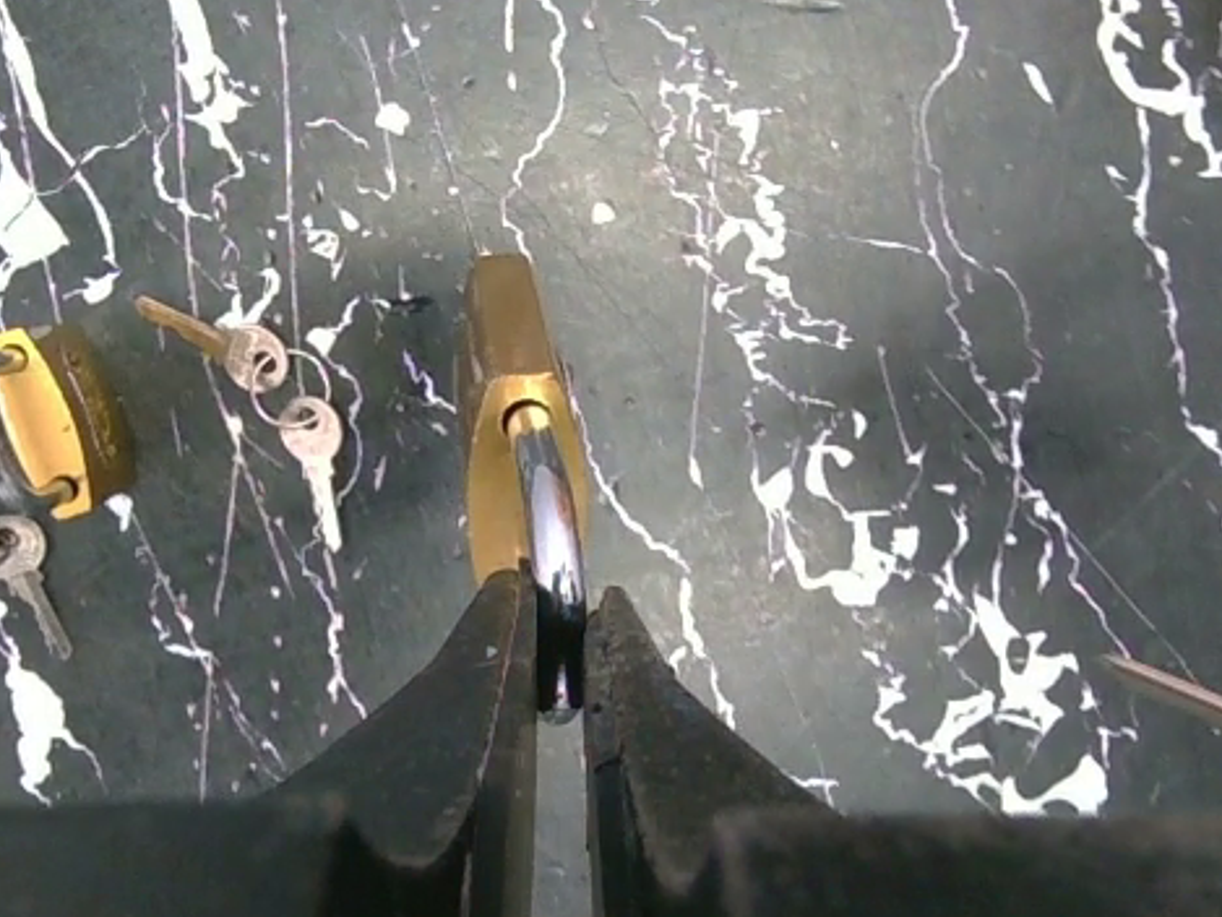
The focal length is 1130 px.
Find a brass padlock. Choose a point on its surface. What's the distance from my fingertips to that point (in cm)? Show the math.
Where the fingertips would meet: pixel (560, 601), depth ≈ 14.9 cm
Brass padlock: pixel (42, 415), depth ≈ 21.1 cm
Forward = object depth - fingertip depth = 21.1 - 14.9 = 6.2 cm
Right of the fingertips ≈ -9.8 cm
Down from the fingertips ≈ -2.7 cm
Distance = √(forward² + right² + down²) = √(6.2² + (-9.8)² + (-2.7)²) = 11.9 cm
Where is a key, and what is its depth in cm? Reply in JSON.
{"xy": [11, 532], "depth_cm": 24.1}
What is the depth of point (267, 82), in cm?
23.4
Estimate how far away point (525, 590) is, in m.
0.138
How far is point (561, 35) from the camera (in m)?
0.239
